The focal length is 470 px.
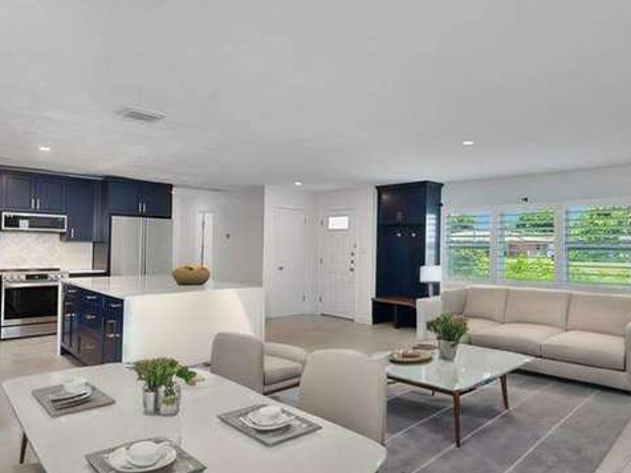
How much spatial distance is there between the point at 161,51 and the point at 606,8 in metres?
2.29

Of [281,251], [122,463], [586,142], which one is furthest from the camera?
[281,251]

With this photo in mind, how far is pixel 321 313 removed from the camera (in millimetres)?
9199

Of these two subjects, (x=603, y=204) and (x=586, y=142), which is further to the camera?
(x=603, y=204)

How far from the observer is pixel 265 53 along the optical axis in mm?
2824

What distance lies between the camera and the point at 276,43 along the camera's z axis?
2.67 metres

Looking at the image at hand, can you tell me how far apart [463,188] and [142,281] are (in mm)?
4766

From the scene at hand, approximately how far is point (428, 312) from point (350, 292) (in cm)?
278

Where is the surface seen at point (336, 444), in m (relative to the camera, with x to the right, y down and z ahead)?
(0.08, 0.74, 1.60)

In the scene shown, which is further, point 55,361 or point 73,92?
point 55,361

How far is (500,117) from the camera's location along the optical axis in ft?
12.2

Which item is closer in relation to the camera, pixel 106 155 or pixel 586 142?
pixel 586 142

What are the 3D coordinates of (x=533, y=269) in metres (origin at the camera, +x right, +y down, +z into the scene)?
(3.01, 0.46, 6.15)

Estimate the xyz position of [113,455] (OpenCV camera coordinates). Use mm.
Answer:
(-625, 690, 1490)

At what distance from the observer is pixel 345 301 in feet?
28.5

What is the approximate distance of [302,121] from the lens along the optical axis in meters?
4.13

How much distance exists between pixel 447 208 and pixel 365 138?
3.24m

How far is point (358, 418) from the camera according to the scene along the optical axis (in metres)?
2.02

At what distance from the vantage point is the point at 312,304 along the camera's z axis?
367 inches

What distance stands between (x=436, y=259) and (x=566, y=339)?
10.2 ft

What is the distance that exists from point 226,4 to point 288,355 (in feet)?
7.84

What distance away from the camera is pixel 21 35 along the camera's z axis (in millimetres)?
2778

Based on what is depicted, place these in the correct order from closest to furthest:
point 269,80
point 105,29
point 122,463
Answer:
point 122,463 < point 105,29 < point 269,80
